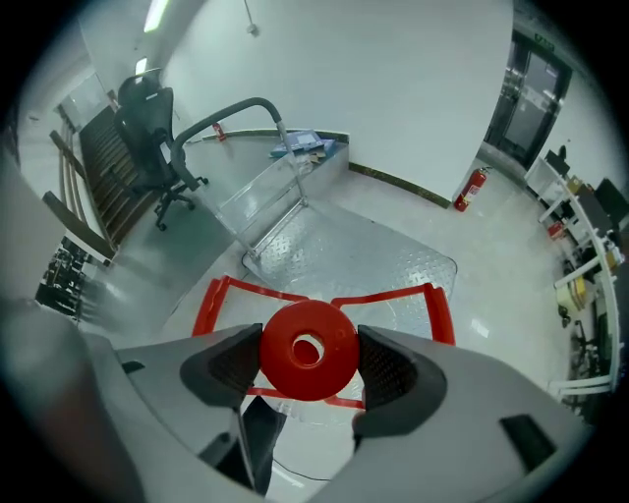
farther object (point [253, 119] | point [436, 187]):
point [253, 119]
point [238, 178] z distance from camera (metres):
1.144
direct distance point [436, 187]–point [238, 178] (metres):
1.721
point [290, 242]/point [326, 184] closer to camera:
point [290, 242]
real distance point [309, 116] to point [326, 184] (metres):
0.758
depth at point [194, 199] (metres):
1.065
